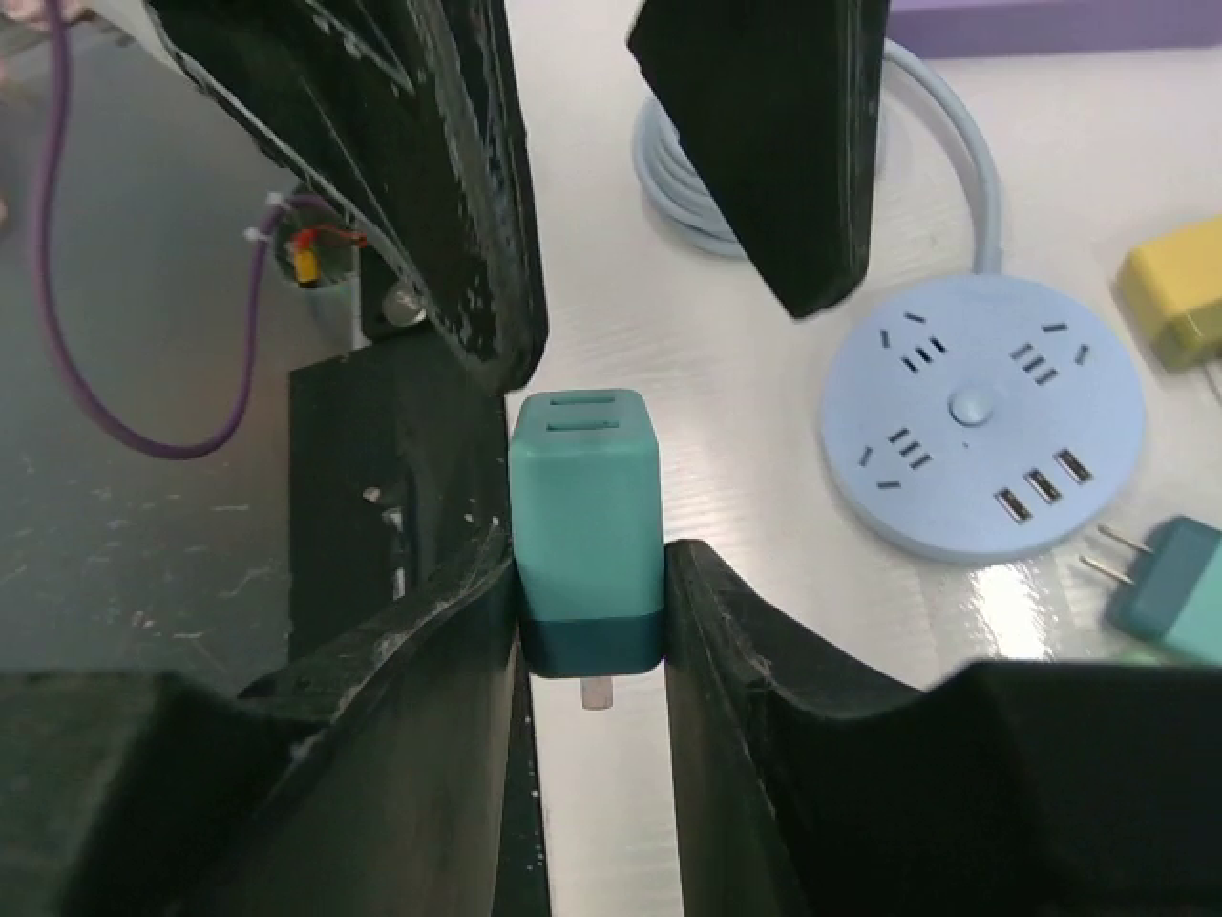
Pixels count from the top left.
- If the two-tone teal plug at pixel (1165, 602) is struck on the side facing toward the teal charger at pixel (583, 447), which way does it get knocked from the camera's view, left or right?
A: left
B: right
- B
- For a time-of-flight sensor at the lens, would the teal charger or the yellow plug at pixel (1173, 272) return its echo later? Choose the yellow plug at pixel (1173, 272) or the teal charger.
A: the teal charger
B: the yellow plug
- B
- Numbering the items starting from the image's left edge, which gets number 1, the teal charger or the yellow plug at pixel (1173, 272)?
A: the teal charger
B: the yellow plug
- A
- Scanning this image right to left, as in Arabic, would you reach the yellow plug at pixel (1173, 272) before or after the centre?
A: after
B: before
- B
